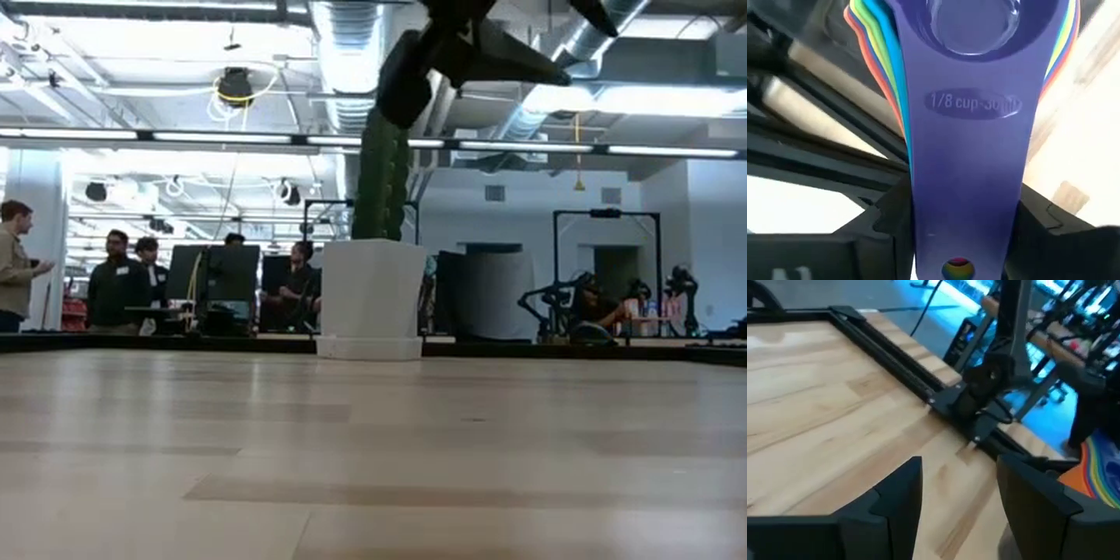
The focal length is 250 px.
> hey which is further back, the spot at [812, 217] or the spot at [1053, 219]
The spot at [812, 217]
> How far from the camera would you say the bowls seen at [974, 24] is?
~5 cm
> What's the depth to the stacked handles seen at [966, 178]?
~7 cm
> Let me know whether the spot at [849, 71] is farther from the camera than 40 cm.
No
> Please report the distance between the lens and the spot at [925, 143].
~7 cm
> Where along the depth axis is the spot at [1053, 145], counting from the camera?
~24 cm
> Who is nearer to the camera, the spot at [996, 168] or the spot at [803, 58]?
The spot at [996, 168]
